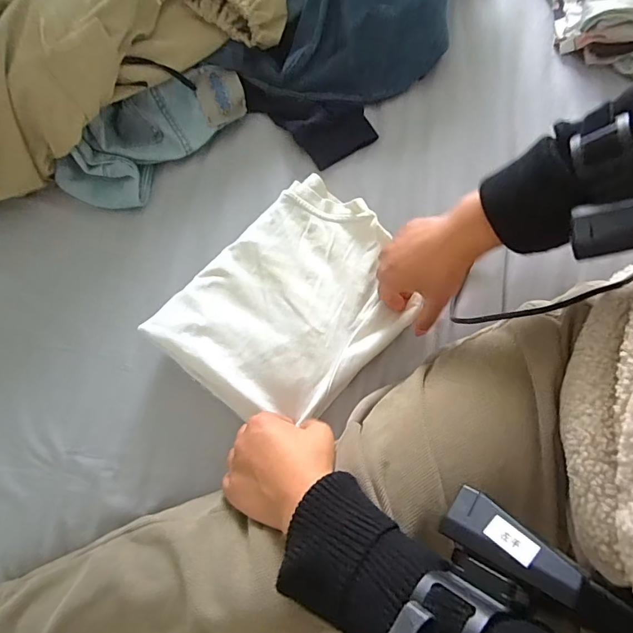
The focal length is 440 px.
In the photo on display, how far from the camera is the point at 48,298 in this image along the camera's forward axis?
498mm

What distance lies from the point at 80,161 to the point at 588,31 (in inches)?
26.32

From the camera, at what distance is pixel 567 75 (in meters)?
0.588

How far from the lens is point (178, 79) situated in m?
0.559

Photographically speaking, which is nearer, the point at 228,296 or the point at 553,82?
the point at 228,296

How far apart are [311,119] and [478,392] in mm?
418

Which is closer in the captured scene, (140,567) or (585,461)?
(585,461)

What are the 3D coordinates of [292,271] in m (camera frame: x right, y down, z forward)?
(-0.026, -0.050, 0.488)

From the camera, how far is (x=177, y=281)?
55.3 cm

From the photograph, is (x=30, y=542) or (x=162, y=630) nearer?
(x=162, y=630)

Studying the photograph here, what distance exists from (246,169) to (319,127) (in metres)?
0.111

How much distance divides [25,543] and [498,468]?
0.439 meters

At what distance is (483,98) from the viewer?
582mm

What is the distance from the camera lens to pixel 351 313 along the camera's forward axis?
46.9 cm

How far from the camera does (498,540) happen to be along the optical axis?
0.225 meters

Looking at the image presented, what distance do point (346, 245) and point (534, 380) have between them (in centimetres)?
24.4

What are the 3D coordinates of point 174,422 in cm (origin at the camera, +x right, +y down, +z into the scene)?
(-15.4, 11.5, 47.8)

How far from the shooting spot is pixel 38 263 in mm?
511

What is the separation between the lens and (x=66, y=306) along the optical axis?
1.642 ft

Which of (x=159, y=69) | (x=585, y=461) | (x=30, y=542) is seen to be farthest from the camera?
(x=159, y=69)

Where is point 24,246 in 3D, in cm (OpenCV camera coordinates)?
(-34.3, -8.2, 51.8)

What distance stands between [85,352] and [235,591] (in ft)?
1.012

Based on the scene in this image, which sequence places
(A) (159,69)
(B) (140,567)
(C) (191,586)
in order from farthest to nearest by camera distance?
(A) (159,69) > (B) (140,567) > (C) (191,586)
